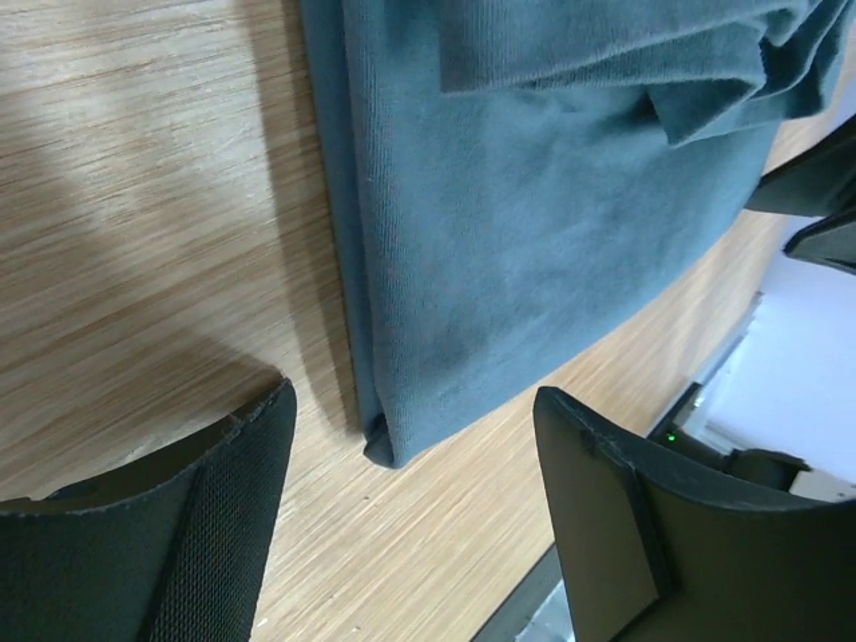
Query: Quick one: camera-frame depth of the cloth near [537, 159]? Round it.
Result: 0.16 metres
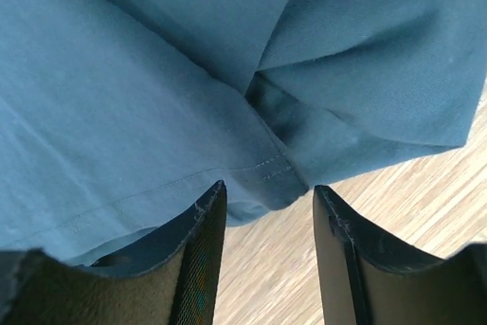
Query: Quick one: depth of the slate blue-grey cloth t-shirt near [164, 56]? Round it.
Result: 0.15 metres
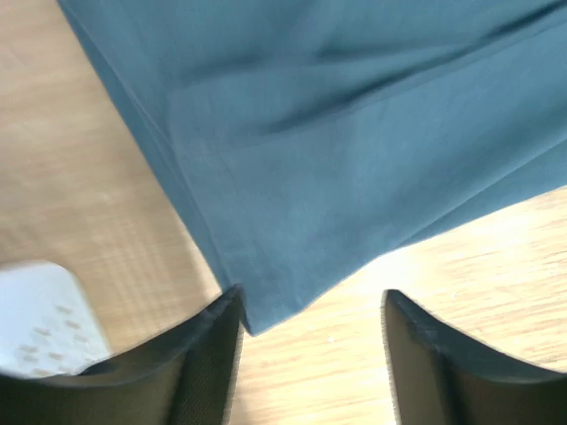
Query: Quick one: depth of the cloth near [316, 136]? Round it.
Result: 0.21 metres
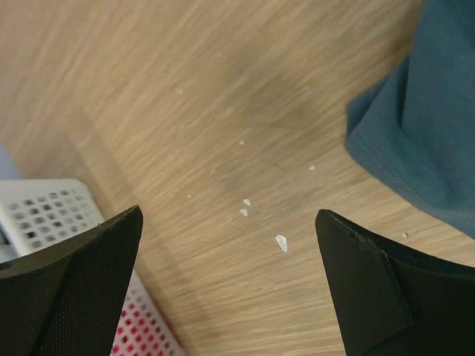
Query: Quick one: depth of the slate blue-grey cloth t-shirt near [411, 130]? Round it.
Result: 0.16 metres
